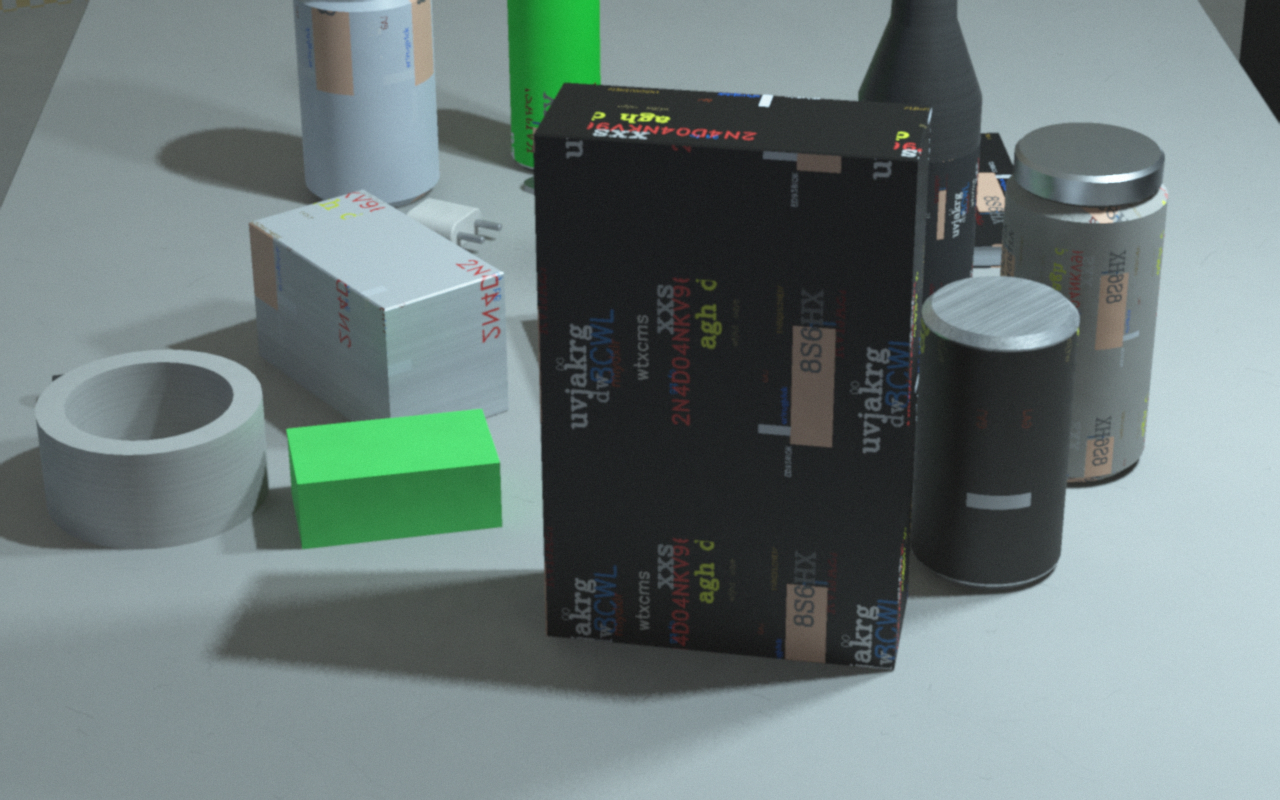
**Question:** what's the real distance the jar at (1099, 263) to the can at (993, 431)
In inches, please.
**Answer:** 4.4

**Question:** Quick sanity check: the charger at (452, 221) more than 30 inches out from the camera?
**Answer:** yes

**Question:** From where this photo was taken, how far away is the spot at (991, 113), in inches?
**Answer:** 64.4

**Question:** Depth of the can at (993, 431) from the viewer, in inches?
**Answer:** 43.7

**Question:** depth of the jar at (1099, 263)
In inches, please.
**Answer:** 46.2

**Question:** Looking at this photo, what's the depth of the box at (729, 368), in inches?
**Answer:** 41.1

